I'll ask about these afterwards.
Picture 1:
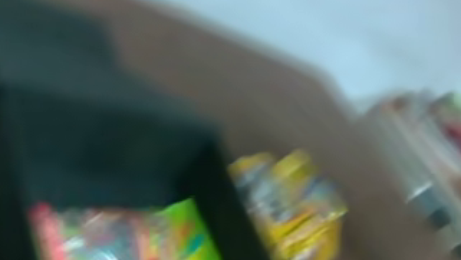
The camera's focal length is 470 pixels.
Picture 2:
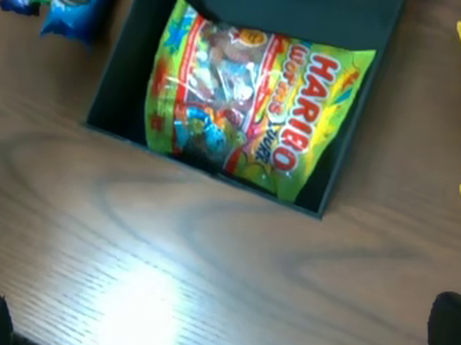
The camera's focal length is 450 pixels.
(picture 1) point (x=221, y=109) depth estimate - 65 centimeters
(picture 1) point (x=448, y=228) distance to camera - 125 centimeters
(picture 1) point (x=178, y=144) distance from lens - 41 centimeters
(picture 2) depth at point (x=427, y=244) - 37 centimeters
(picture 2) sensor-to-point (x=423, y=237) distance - 37 centimeters
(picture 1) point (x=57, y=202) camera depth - 34 centimeters
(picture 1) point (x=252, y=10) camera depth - 88 centimeters
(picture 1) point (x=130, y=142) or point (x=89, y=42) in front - point (x=130, y=142)
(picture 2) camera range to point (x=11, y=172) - 44 centimeters
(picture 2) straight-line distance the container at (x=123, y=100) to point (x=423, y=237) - 27 centimeters
